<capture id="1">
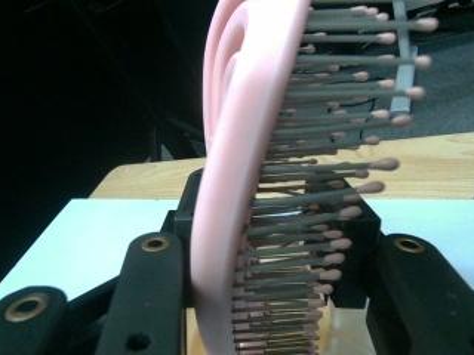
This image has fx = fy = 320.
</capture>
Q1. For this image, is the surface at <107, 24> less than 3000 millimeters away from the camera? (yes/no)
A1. Yes

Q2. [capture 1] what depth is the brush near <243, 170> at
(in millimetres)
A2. 58 millimeters

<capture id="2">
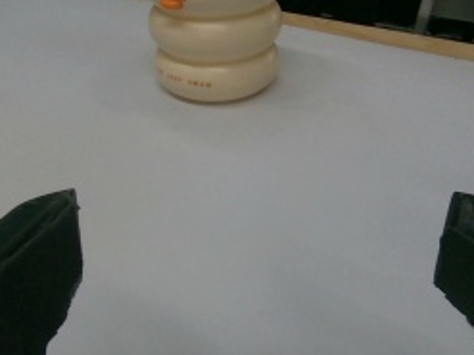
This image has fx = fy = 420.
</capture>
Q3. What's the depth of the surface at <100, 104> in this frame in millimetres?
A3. 329 millimeters

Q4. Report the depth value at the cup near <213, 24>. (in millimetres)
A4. 286 millimeters

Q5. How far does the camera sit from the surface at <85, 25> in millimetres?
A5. 470 millimeters

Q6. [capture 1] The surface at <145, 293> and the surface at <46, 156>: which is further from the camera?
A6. The surface at <46, 156>

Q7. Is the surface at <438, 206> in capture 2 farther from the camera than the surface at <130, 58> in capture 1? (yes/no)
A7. No

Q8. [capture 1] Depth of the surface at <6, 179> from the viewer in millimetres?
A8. 997 millimeters

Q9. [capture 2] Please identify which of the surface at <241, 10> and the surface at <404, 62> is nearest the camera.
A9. The surface at <241, 10>

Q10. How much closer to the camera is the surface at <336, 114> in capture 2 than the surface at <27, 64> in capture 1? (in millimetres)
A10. 732 millimeters

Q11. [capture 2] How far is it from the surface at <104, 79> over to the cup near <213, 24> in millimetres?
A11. 129 millimeters

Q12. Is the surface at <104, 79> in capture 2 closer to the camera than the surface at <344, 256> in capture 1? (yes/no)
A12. No

